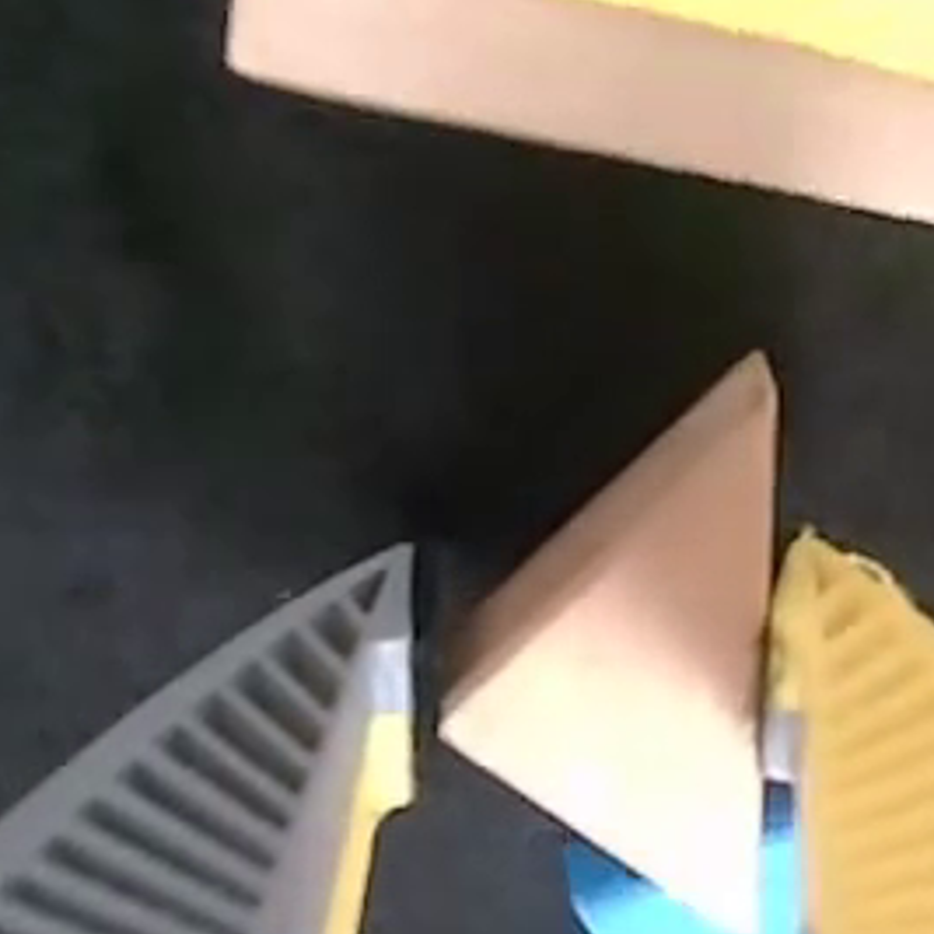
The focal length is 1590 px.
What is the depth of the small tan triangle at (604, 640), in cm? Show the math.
True size ≈ 2.2 cm
Edges: (467, 635), (760, 647)
Size in the image = √((760 − 467)² + (647 − 635)²) = 293 px
Depth = focal length × true size / size in the image = 1590 × 2.2 / 293 = 11.9 cm
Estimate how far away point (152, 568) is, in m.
0.122
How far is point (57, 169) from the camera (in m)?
0.106
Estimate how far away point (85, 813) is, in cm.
9.4
